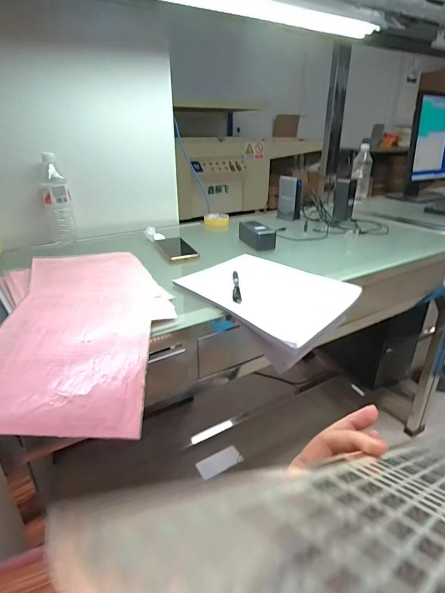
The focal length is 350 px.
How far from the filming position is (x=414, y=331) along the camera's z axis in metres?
1.272

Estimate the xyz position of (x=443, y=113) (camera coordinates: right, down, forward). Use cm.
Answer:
(85.3, -70.8, 135.1)

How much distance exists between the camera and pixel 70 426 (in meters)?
0.435

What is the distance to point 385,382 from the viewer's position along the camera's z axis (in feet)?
4.366

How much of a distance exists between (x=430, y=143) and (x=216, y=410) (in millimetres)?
1317

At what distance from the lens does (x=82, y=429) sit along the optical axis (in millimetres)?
437

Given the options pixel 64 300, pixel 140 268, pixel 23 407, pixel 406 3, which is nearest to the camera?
pixel 23 407

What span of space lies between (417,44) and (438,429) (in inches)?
59.98

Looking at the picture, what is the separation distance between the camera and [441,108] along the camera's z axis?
1.336 m

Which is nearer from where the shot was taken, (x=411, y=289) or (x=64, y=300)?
(x=64, y=300)

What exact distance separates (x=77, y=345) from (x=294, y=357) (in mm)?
317

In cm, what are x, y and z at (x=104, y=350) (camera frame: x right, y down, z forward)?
(-16.9, 7.7, 50.0)

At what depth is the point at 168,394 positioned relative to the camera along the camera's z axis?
0.576 m

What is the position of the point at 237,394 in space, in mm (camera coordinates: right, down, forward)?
(57, 379, 1354)

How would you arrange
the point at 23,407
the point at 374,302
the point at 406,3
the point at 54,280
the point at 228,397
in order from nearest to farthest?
the point at 23,407, the point at 54,280, the point at 374,302, the point at 406,3, the point at 228,397

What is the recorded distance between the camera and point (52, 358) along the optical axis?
47.4cm

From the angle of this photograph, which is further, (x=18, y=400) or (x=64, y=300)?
(x=64, y=300)

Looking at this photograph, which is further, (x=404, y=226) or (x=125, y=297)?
(x=404, y=226)

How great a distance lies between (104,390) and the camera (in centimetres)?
46.5

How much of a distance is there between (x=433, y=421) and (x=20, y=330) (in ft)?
5.794

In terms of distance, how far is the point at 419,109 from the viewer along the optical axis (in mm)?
1263

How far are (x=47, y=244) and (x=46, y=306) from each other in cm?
43.5

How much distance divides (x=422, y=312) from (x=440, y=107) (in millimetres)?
787
